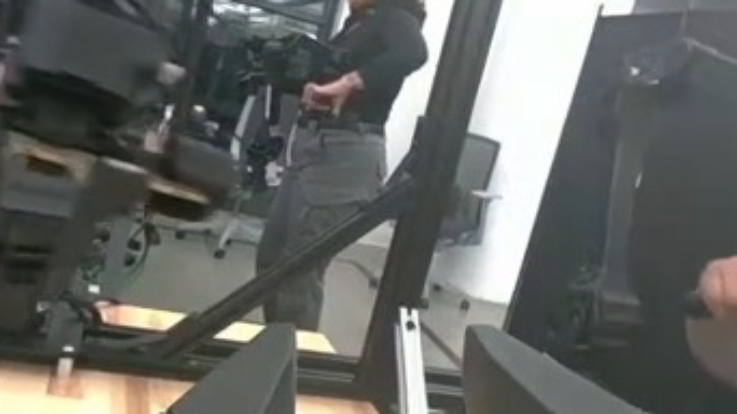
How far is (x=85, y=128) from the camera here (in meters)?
0.325

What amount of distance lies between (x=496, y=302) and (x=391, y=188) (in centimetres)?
369.6

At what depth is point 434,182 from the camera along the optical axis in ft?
2.260

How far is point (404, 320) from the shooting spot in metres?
0.708

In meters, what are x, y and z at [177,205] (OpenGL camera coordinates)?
(-0.103, 0.000, -0.372)

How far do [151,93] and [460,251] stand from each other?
430.5 cm

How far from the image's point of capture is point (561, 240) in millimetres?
2981

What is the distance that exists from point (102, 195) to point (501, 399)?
0.941 feet

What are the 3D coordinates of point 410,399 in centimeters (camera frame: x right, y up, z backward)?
(3.9, -18.5, -66.4)

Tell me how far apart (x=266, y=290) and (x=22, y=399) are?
0.759 feet

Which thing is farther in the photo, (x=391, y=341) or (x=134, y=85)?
(x=391, y=341)

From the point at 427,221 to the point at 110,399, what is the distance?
33.9cm

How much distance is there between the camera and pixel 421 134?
0.687 m

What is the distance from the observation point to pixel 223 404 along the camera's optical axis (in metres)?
0.074

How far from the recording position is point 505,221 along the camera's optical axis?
4291 millimetres

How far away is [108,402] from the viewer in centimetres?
57.7

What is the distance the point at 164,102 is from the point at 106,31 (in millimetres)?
44

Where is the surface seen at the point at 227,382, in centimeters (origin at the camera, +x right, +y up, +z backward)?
(-1.7, -2.1, -8.1)

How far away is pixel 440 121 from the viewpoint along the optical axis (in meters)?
0.680
